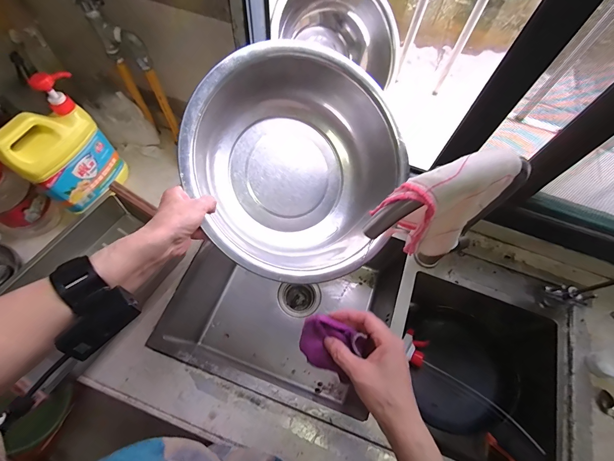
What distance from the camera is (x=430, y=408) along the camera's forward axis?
70.0 centimetres

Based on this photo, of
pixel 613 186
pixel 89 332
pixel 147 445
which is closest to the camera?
pixel 89 332

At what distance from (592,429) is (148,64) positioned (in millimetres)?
1048

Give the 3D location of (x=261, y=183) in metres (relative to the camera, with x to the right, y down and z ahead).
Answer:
(-0.079, -0.082, 0.544)

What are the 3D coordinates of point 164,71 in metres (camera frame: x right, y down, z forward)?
(-0.284, -0.317, 0.623)

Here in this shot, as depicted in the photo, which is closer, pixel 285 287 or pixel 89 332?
pixel 89 332

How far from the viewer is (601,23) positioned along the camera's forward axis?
24.02 inches

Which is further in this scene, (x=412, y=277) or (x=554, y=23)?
(x=412, y=277)

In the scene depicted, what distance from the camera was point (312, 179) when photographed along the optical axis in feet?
1.886

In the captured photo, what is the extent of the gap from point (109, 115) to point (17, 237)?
32.1 centimetres

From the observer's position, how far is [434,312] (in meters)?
0.781

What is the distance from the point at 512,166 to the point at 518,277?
1.574 ft

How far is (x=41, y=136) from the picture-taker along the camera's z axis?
19.89 inches

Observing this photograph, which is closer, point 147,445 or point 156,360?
point 147,445

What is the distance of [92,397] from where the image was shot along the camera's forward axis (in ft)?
3.782

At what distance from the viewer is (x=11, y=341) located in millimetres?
274

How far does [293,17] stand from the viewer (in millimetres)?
673

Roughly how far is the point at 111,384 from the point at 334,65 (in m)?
0.644

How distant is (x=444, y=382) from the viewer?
708 millimetres

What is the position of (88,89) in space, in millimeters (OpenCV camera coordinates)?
(-451, -293, 646)

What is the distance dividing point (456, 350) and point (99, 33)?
96.3cm

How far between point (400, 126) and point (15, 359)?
82.3 centimetres

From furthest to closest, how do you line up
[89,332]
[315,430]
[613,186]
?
[613,186] > [315,430] > [89,332]
